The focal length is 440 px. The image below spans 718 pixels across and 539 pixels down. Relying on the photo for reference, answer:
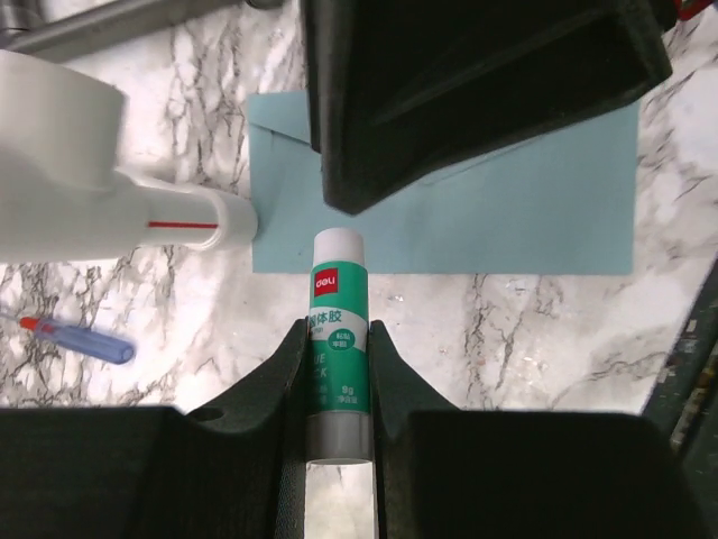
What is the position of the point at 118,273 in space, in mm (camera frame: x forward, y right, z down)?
(300, -168, -1)

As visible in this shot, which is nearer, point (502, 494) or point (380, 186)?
point (502, 494)

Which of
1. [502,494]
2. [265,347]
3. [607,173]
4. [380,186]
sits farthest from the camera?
[265,347]

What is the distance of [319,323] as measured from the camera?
134 millimetres

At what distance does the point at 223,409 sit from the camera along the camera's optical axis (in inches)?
3.09

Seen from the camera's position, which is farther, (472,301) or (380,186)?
(472,301)

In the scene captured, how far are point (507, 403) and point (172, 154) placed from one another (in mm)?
261

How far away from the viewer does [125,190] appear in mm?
154

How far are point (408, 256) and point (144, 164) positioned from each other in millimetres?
186

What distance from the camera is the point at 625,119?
0.232 m

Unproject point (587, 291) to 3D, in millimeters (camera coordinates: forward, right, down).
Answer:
(242, 124, 9)

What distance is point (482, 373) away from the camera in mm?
257

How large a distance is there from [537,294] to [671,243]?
0.073m

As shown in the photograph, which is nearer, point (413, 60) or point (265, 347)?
point (413, 60)

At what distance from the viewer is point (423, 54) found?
0.258ft

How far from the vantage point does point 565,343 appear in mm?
247

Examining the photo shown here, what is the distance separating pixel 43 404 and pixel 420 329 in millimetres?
283

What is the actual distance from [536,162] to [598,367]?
0.120 metres

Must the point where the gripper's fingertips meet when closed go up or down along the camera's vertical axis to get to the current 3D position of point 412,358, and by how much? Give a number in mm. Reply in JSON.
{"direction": "down", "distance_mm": 31}

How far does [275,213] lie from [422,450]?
0.253 m

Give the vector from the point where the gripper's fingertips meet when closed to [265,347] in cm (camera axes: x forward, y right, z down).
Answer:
(13.3, -5.6, 2.8)

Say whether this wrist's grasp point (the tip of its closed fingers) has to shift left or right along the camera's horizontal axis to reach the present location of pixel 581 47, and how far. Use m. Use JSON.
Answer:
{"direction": "right", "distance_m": 0.048}

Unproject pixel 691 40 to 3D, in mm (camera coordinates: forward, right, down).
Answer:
(224, 169, -120)

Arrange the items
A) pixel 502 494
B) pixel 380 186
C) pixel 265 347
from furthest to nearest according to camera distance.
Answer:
pixel 265 347, pixel 380 186, pixel 502 494

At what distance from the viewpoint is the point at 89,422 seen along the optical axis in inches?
1.33

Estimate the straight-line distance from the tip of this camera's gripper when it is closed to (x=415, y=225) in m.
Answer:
0.124

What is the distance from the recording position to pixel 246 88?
0.894 feet
